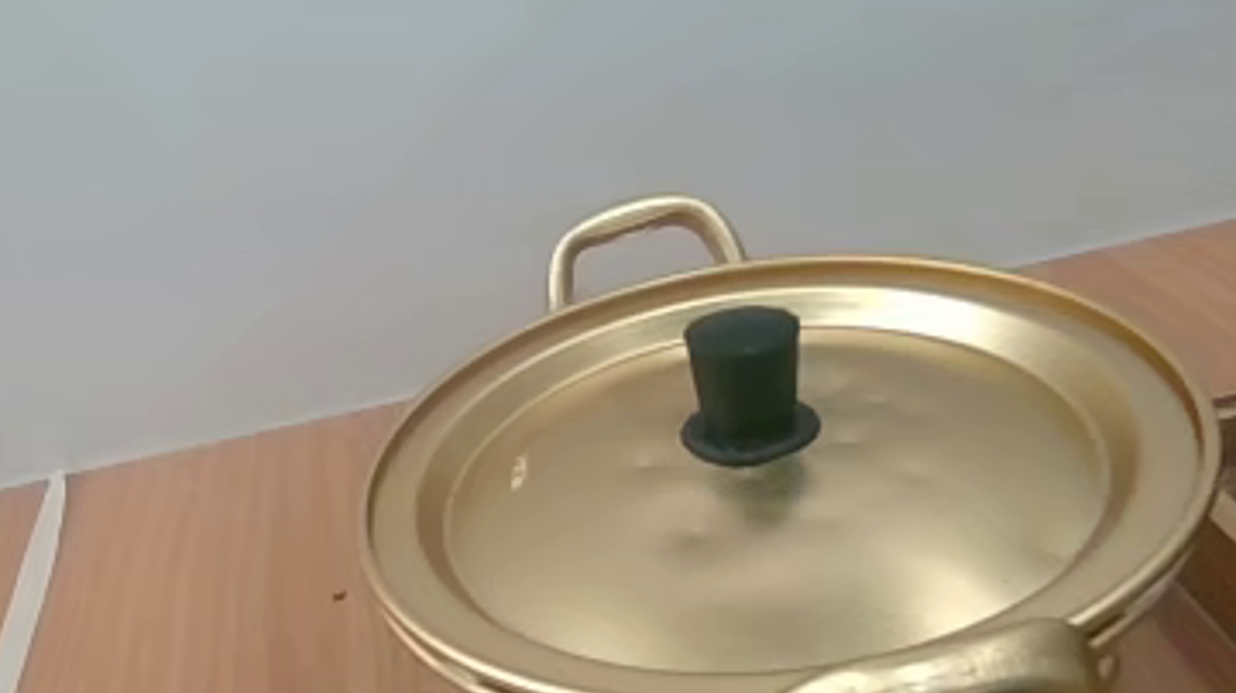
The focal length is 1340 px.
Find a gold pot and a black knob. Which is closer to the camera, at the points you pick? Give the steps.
Gold pot: pixel (777, 584), depth ≈ 24.3 cm
Black knob: pixel (746, 420), depth ≈ 26.8 cm
Depths: 24.3 < 26.8
Closer to the camera: gold pot
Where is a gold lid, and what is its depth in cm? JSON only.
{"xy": [1007, 464], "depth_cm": 25.9}
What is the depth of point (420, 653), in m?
0.25
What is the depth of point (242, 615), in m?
0.41
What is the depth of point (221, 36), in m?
0.42
